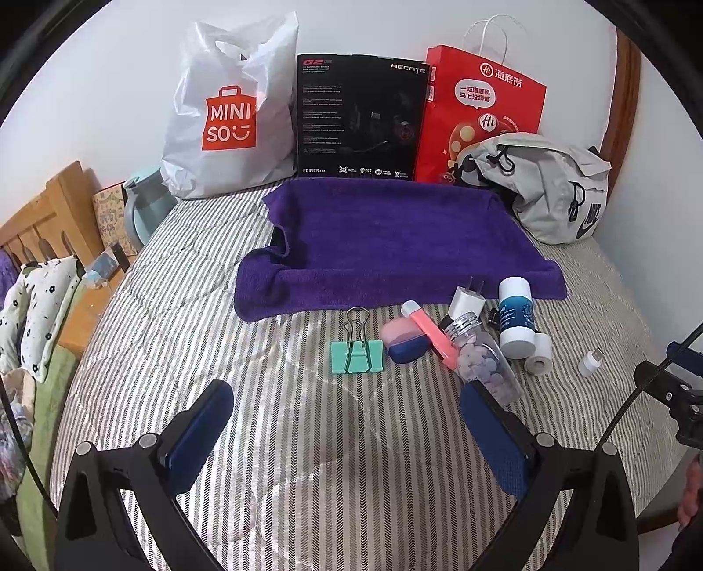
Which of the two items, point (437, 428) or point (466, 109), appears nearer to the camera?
point (437, 428)

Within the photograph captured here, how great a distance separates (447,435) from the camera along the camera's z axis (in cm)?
17.8

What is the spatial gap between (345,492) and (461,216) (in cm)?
39.3

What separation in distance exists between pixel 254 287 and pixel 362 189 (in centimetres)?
24.0

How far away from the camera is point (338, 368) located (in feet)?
0.69

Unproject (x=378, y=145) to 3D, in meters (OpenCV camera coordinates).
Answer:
(0.053, -0.273, 0.404)

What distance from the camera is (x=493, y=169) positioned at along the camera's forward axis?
348 mm

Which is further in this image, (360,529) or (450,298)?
(450,298)

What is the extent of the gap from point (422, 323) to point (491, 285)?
9.8cm

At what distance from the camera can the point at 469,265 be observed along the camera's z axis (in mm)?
303

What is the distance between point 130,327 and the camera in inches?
8.93

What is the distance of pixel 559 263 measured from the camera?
337 millimetres

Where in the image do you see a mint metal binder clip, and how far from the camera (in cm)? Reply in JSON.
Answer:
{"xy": [357, 354], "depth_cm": 21.2}

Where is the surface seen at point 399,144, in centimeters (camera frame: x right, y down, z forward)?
(9.0, -27.6, 40.1)

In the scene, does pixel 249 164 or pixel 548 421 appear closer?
pixel 548 421

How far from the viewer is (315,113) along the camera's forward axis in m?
0.36

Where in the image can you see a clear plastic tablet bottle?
(481, 358)

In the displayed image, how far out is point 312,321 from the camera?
247 mm

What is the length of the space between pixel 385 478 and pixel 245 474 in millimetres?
99

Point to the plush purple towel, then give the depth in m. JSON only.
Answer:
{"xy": [396, 237], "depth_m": 0.330}
